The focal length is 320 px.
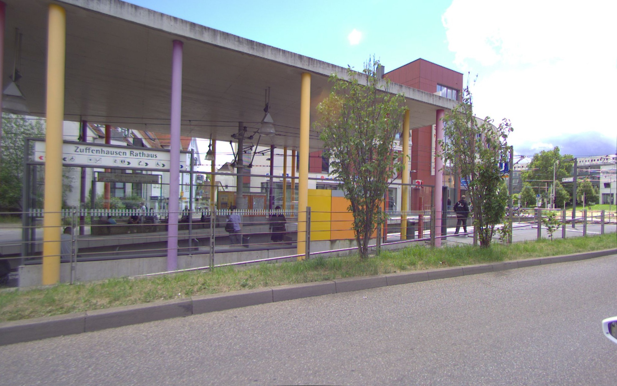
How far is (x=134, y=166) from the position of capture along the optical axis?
7.63m

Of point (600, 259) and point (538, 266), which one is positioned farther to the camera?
point (600, 259)

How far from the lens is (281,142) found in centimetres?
2117

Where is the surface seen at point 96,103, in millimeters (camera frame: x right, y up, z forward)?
(-9458, 3879, 13932)

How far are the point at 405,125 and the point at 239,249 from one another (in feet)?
25.2

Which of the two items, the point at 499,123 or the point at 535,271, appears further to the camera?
the point at 499,123

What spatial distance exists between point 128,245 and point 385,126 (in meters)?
15.4

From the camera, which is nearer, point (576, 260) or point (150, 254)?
point (576, 260)

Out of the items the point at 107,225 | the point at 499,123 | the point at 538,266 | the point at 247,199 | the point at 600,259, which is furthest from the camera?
the point at 247,199

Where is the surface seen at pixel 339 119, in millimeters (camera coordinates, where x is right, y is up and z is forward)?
(594, 1522, 6616)

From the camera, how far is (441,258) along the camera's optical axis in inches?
257

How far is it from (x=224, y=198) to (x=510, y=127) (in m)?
16.3

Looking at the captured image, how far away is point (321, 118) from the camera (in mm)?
6771

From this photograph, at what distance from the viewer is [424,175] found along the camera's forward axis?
116 ft

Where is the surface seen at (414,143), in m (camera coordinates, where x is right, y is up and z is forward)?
(11.33, 5.47, 34.63)

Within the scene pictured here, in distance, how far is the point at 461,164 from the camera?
8.46 m

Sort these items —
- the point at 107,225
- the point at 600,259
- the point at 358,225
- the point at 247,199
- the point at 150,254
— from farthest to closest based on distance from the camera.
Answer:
the point at 247,199
the point at 107,225
the point at 150,254
the point at 600,259
the point at 358,225

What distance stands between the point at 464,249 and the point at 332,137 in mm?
4232

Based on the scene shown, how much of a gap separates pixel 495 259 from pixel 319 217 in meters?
4.93

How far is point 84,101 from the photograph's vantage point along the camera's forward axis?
1377 cm

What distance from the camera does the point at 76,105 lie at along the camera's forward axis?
14.3 meters

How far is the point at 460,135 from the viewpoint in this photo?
862cm

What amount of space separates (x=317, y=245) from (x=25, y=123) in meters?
29.1
